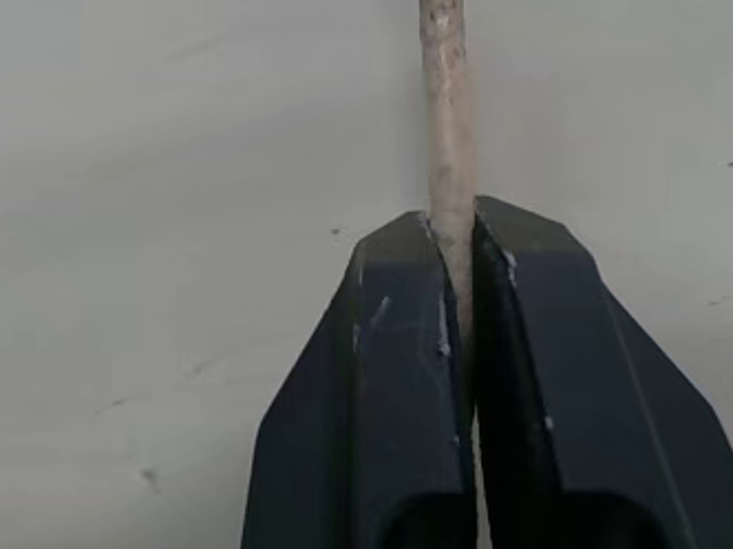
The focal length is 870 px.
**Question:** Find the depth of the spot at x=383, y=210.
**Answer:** 0.107 m

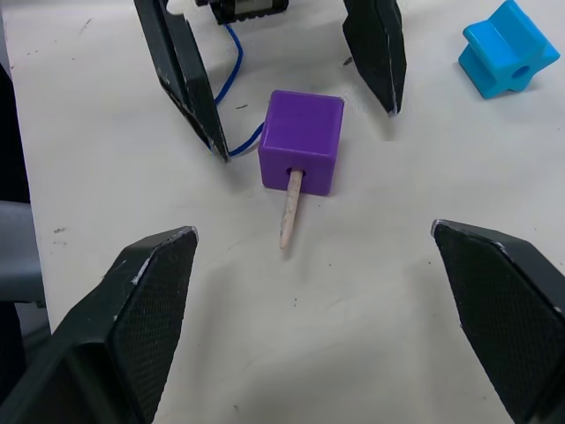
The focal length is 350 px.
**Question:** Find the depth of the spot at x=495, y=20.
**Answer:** 0.157 m

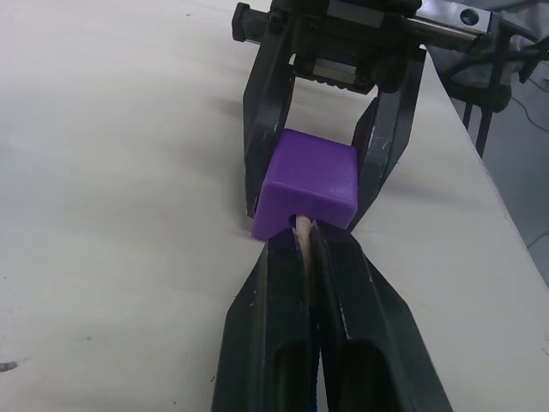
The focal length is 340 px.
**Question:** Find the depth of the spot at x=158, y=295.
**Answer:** 0.100 m

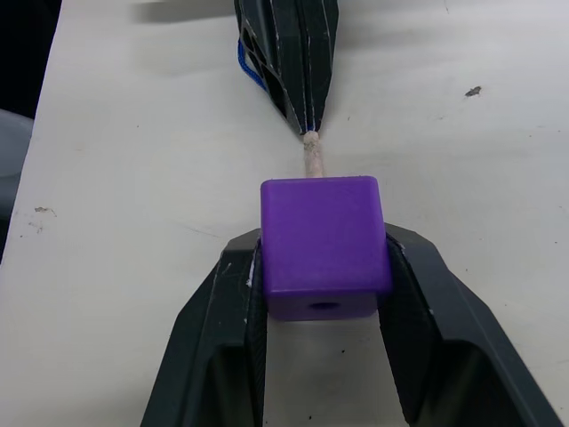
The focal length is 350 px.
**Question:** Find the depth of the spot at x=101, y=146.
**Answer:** 0.121 m

